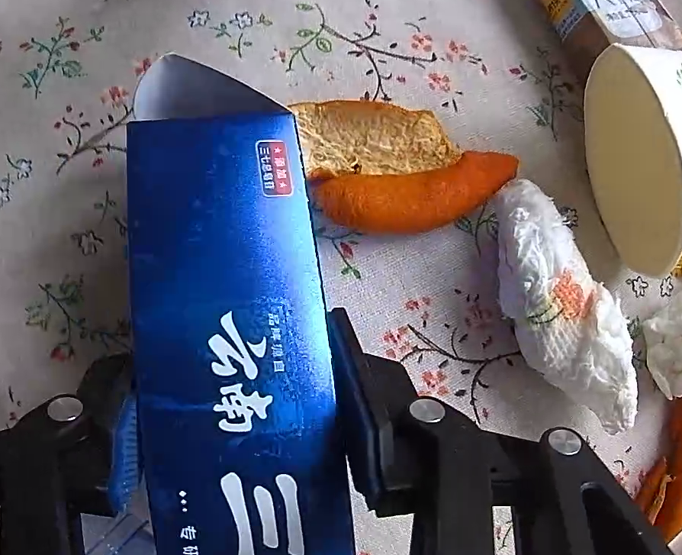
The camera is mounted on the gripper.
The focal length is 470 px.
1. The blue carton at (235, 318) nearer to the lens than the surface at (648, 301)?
Yes.
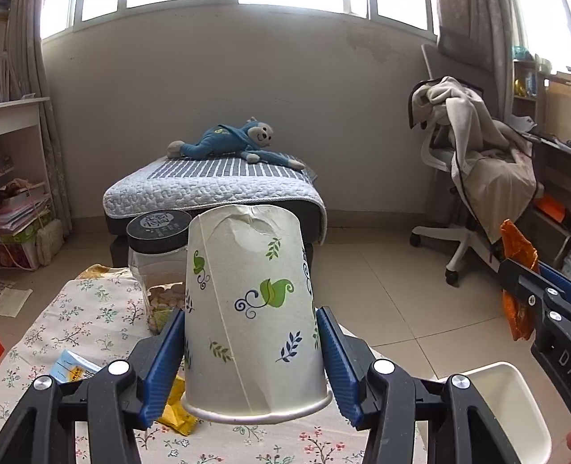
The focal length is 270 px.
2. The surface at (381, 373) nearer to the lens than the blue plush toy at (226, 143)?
Yes.
